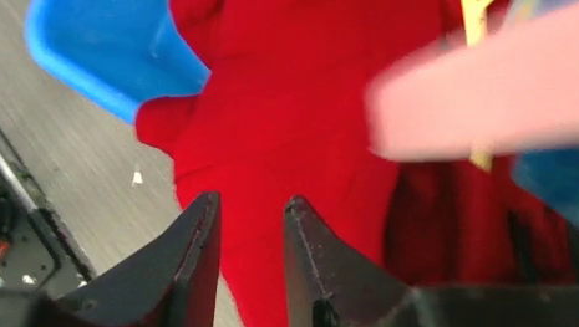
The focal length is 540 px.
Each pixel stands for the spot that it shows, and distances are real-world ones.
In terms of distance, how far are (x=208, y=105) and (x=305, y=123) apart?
6.7cm

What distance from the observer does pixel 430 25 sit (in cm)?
29.0

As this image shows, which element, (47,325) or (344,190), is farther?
(344,190)

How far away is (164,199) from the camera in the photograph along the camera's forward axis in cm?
51.0

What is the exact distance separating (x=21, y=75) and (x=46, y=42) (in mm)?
211

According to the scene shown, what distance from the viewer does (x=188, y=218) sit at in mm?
119

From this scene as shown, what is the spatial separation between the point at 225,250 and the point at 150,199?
0.748ft

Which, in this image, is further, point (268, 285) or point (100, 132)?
point (100, 132)

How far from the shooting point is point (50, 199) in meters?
0.56

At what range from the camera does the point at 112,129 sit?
53.6cm

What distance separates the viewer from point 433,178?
0.932 ft

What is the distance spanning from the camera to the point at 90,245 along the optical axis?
54.0 centimetres

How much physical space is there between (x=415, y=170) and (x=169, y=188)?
0.942ft

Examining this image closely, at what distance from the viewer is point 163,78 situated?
485 millimetres

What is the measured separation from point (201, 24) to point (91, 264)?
27.6 cm

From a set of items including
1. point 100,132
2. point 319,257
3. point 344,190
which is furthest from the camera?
point 100,132

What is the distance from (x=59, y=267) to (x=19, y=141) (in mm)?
152

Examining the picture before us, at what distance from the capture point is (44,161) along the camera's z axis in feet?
1.87

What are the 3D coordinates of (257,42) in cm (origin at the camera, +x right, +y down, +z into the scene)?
(-2.0, -7.5, 33.0)

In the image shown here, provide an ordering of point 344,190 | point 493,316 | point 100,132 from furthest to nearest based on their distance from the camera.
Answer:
1. point 100,132
2. point 344,190
3. point 493,316

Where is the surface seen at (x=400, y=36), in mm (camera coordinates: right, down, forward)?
(60, -70, 295)

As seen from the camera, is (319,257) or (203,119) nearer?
(319,257)

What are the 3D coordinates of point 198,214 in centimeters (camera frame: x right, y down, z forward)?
(-2.1, 1.1, 12.1)
